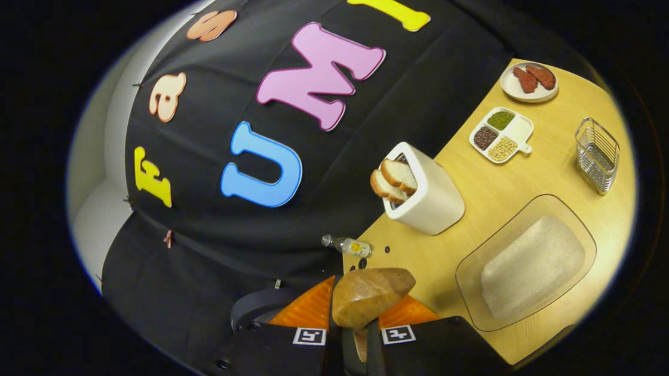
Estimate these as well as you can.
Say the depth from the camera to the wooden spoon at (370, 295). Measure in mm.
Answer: 75 millimetres
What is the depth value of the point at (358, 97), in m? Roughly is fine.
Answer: 0.55 metres
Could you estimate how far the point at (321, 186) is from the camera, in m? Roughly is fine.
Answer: 0.72 metres
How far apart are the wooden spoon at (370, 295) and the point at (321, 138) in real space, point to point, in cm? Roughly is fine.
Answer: 60 centimetres
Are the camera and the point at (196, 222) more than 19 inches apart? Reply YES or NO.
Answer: YES
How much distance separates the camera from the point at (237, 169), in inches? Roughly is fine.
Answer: 25 inches
